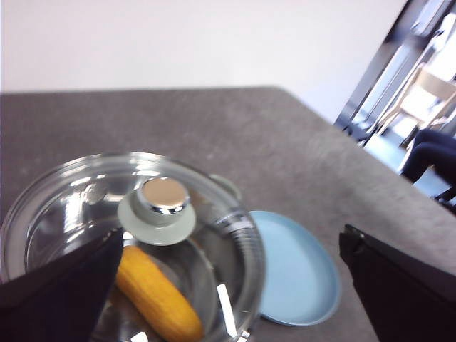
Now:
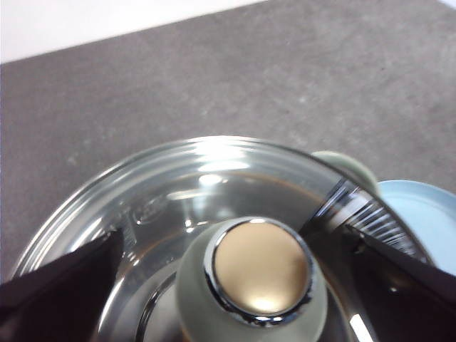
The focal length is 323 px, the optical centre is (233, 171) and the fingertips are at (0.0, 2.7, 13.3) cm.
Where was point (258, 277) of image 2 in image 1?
[164, 198]
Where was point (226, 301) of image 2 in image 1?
[147, 205]
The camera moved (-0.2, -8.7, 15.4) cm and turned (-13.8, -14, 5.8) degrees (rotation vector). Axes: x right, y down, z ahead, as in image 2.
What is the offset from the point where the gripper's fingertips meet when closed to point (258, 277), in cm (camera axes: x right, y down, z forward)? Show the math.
In image 1: (164, 198)
Lens distortion: small
With the camera's turn undone = (164, 198) rotated by (13.8, 14, -5.8) degrees = (243, 123)
Disparity in y = 123 - 277 = -154 px
Pixels from centre = 123 - 171 = -48 px
Depth = (focal length · move down - pixels from centre · move ahead) / disparity = (323 · (-8.7) - (-48) · 15.4) / (-154) = (-2810.1 - (-739.2)) / (-154) = -2070.9 / (-154) = 13.4 cm
Right of the camera = (x - centre x) · depth / focal length = (258 - 233) · 13.4 / 323 = 1.0 cm
Down from the camera = (y - centre y) · depth / focal length = (277 - 171) · 13.4 / 323 = 4.4 cm
From the fingertips = (right, down, depth) - fingertips = (1.0, 4.4, 13.4) - (0.0, 2.7, 13.3) = (1.0, 1.7, 0.1) cm
Would the fingertips close on that exact spot? maybe
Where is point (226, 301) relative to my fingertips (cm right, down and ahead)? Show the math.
In image 1: (147, 205)
Lens distortion: small
With the camera's turn undone = (147, 205) rotated by (13.8, 14, -5.8) degrees = (228, 131)
Disparity in y = 131 - 301 = -170 px
Pixels from centre = 131 - 171 = -40 px
Depth = (focal length · move down - pixels from centre · move ahead) / disparity = (323 · (-8.7) - (-40) · 15.4) / (-170) = (-2810.1 - (-616)) / (-170) = -2194.1 / (-170) = 12.9 cm
Right of the camera = (x - centre x) · depth / focal length = (226 - 233) · 12.9 / 323 = -0.3 cm
Down from the camera = (y - centre y) · depth / focal length = (301 - 171) · 12.9 / 323 = 5.2 cm
From the fingertips = (right, down, depth) - fingertips = (-0.3, 5.2, 12.9) - (0.0, 2.7, 13.3) = (-0.3, 2.5, -0.4) cm
Would the fingertips close on that exact spot? no
